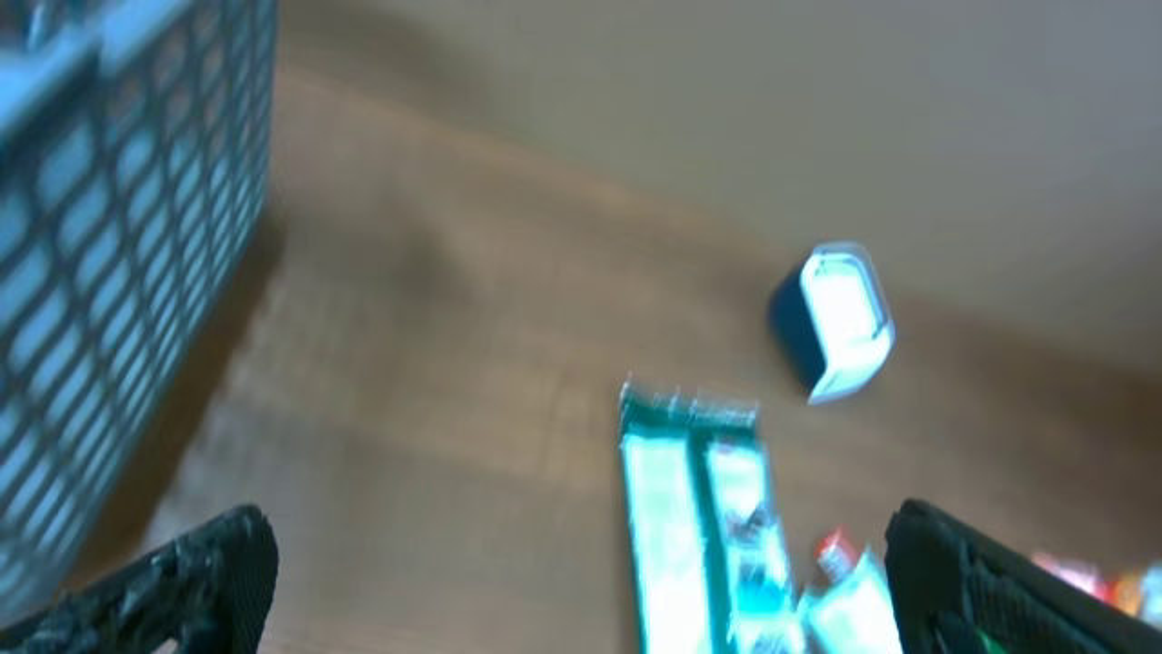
Sweeping your gaze up the frame from its lower edge, which would you notice first, the white-rimmed scanner at x=832, y=326 or the green packet at x=709, y=544? Answer: the green packet
If the image is read out row by row starting from the top, is the green packet at x=709, y=544 reached after the white-rimmed scanner at x=832, y=326? Answer: yes
